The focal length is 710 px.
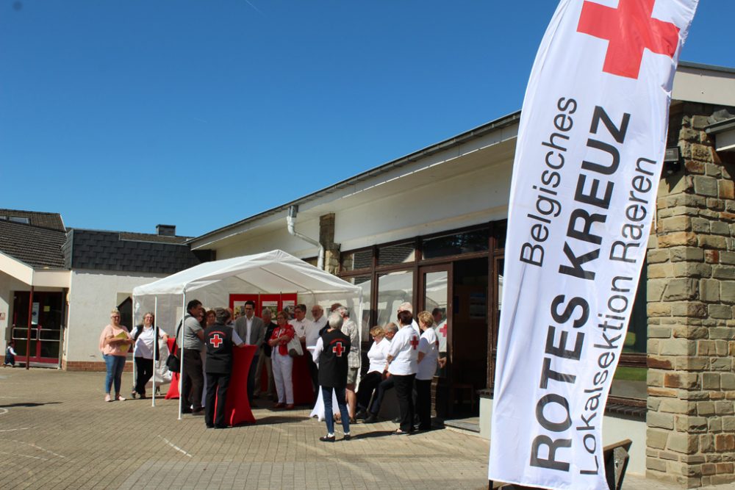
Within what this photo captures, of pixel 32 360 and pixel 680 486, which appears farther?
pixel 32 360

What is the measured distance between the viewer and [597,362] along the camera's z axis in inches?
140

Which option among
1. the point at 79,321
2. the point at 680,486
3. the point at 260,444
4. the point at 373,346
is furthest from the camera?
the point at 79,321

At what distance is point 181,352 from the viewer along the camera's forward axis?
10867 mm

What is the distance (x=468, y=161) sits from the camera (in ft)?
32.1

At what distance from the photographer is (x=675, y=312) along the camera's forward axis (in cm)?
677

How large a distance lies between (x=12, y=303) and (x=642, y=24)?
2138 cm

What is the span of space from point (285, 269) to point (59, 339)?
36.4ft

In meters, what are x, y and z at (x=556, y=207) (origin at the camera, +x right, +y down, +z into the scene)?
(0.97, -0.19, 3.63)

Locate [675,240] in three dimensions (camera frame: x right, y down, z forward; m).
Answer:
(2.97, -0.04, 6.85)

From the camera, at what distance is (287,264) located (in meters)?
11.8

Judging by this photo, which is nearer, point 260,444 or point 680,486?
point 680,486

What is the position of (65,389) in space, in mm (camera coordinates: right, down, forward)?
(-6159, 2956, 14469)

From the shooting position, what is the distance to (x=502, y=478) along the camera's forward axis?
342cm

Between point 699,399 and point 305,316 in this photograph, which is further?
point 305,316

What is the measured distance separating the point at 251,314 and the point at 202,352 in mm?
1477

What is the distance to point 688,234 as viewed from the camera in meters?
6.78

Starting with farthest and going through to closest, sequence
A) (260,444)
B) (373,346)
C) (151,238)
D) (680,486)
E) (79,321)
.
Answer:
(151,238) → (79,321) → (373,346) → (260,444) → (680,486)

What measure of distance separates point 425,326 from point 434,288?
1455 millimetres

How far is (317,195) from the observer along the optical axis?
1309cm

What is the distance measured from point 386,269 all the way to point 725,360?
6.52 meters

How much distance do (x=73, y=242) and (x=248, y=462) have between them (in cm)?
1390

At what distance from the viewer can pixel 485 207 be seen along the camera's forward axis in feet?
33.0
